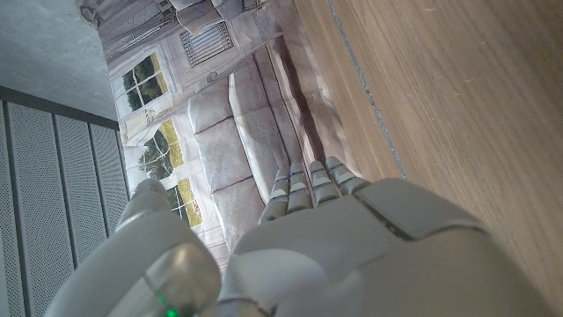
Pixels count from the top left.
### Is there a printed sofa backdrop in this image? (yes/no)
Yes.

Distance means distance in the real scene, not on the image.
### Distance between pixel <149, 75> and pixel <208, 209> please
Around 22.8 inches.

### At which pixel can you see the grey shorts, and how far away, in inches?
Grey shorts not visible.

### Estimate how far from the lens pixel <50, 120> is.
Around 45.7 inches.

